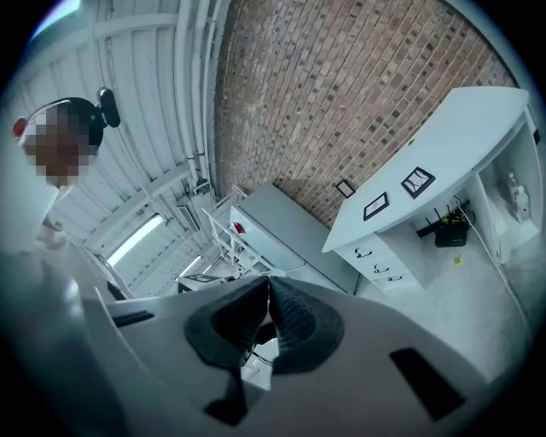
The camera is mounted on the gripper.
Is the spot at (162, 249) less than 2 m away from where the picture was taken? Yes or no?
No
how far is the flat frames located at (377, 206) from the spot at (213, 171) in real life
(in m)
2.44 m
What's the z-distance of the flat frames located at (377, 206) from the camera in m?
0.52 m
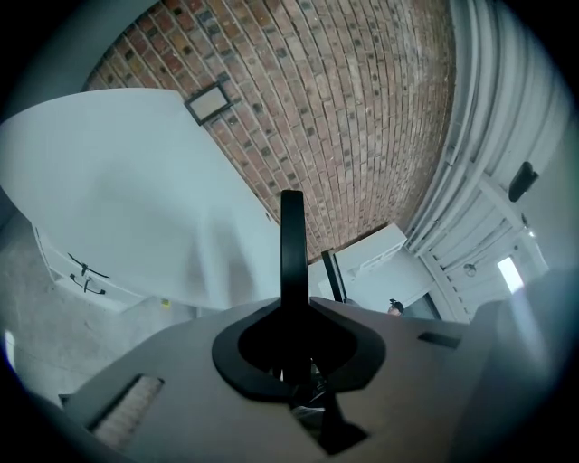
Is the brick wall located at (344, 109) less than 0.2 m away from where the picture was taken? Yes or no?
No
how far is the brick wall located at (344, 109) from the spot at (384, 279) in real life
(in m)
2.59 m
What's the z-distance of the spot at (384, 279) from the camera in m?
2.11 m
